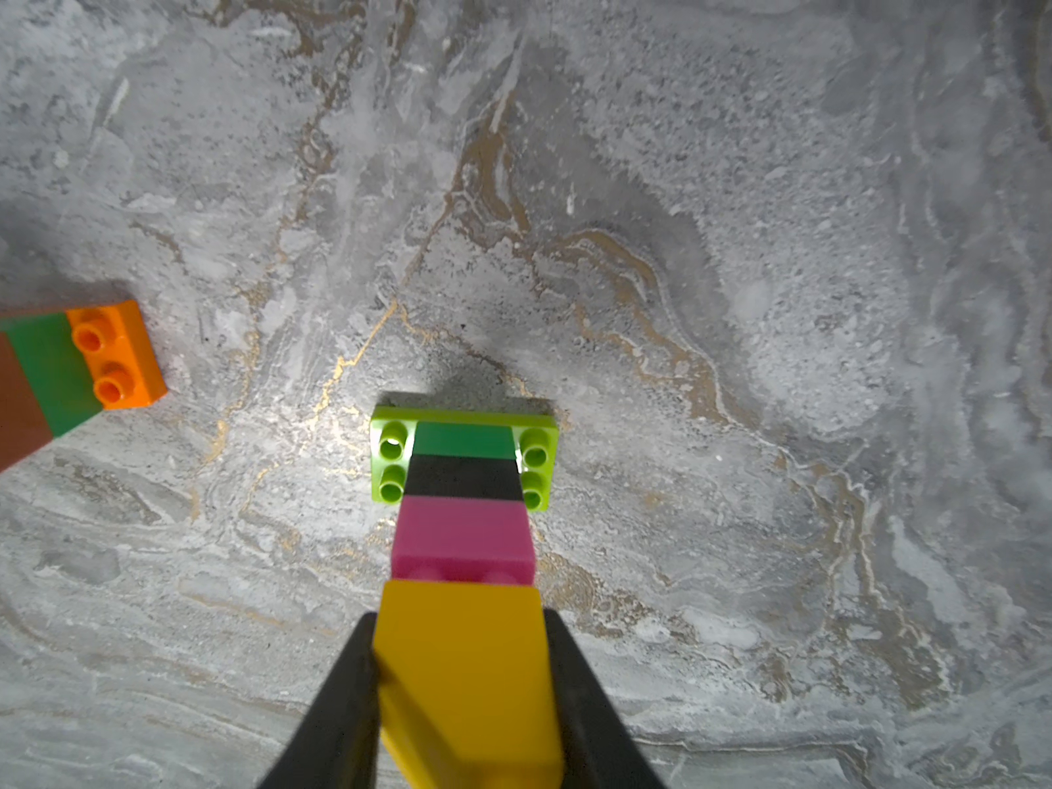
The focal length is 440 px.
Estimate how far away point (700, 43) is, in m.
0.11
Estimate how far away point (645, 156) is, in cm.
12.0
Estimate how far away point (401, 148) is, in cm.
11.9
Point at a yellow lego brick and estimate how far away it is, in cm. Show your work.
Pixel: (467, 705)
Edge pixels: (379, 684), (551, 684)
Size in the image = 551 − 379 = 172 px
Real size ≈ 3.0 cm
Distance from the camera = focal length × real size / size in the image = 440 × 3.0 / 172 = 7.7 cm
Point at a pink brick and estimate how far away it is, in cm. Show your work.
Pixel: (458, 538)
Edge pixels: (394, 536), (532, 543)
Size in the image = √((532 − 394)² + (543 − 536)²) = 138 px
Real size ≈ 3.1 cm
Distance from the camera = focal length × real size / size in the image = 440 × 3.1 / 138 = 9.9 cm
